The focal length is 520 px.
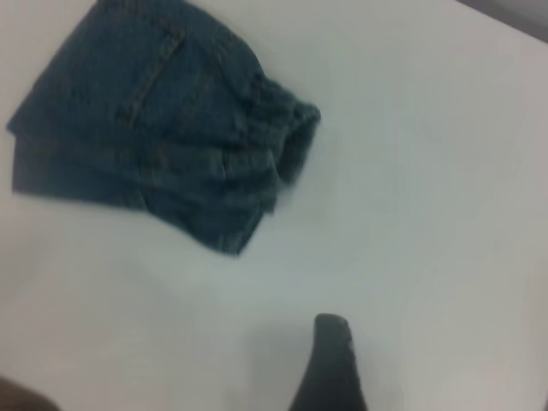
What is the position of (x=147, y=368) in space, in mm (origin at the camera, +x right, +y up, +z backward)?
(-113, -148, -488)

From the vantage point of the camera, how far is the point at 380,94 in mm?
562

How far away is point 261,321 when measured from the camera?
506 mm

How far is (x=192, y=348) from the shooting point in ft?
1.626

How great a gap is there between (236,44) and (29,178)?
0.243 m

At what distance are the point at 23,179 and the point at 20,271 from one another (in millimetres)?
89

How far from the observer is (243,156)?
47.9cm

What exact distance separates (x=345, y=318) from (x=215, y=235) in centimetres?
15.1

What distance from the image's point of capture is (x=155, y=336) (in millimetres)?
494

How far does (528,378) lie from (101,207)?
1.486 ft

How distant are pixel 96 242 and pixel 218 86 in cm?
19.5

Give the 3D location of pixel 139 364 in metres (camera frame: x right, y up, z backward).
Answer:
(-0.120, -0.144, -0.489)

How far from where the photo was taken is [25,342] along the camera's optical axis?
1.588 feet

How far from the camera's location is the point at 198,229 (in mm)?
514

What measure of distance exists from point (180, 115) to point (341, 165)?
17.2cm

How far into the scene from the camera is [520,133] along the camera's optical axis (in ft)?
1.861

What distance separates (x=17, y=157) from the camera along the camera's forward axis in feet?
1.674

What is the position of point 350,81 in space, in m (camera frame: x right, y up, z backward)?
(0.088, 0.138, -0.562)
